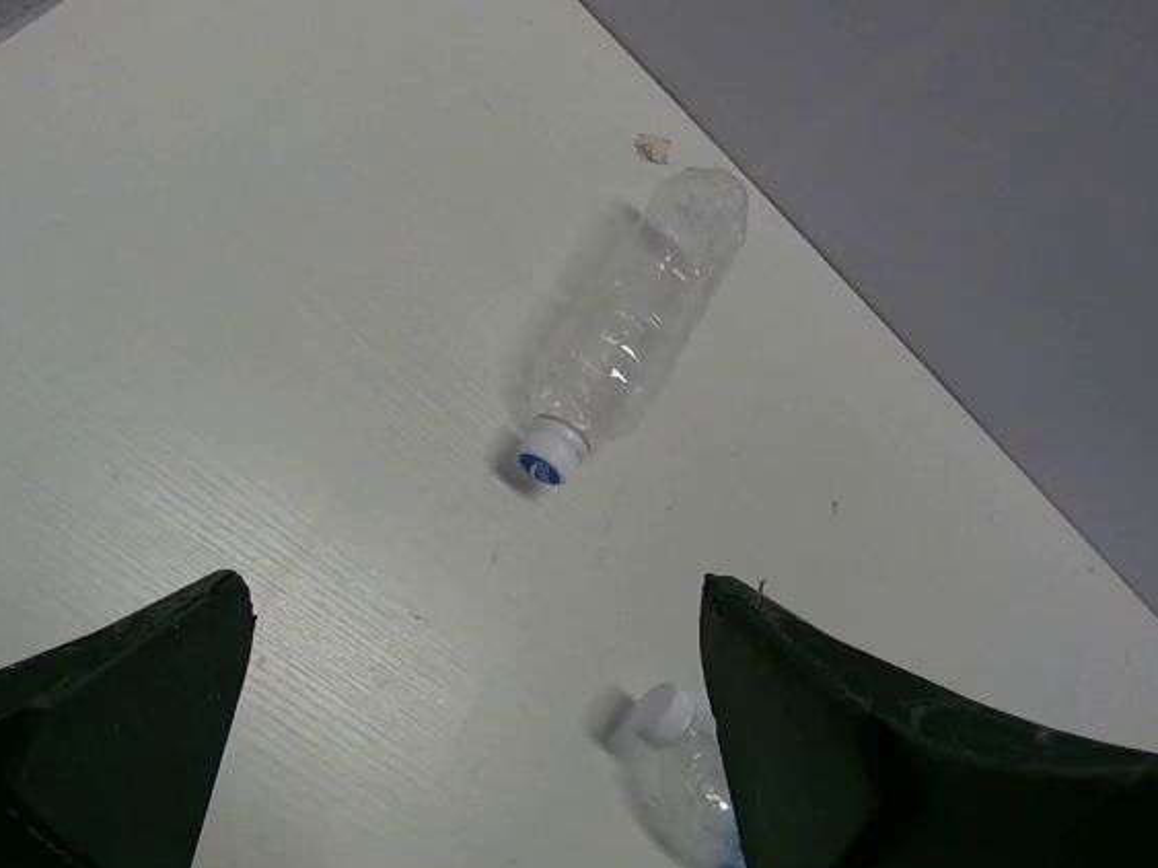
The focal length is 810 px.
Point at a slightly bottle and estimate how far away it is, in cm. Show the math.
Location: (605, 360)
Endpoints: (585, 294), (675, 355)
Apparent span = √((675 - 585)² + (355 - 294)²) = 109 px
True span ≈ 6.5 cm
Depth = focal length · true span / apparent span = 810 · 6.5 / 109 = 48.3 cm
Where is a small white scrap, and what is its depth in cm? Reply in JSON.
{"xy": [655, 149], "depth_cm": 53.2}
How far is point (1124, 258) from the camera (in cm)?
49.0
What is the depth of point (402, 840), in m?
0.36
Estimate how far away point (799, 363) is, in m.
0.55
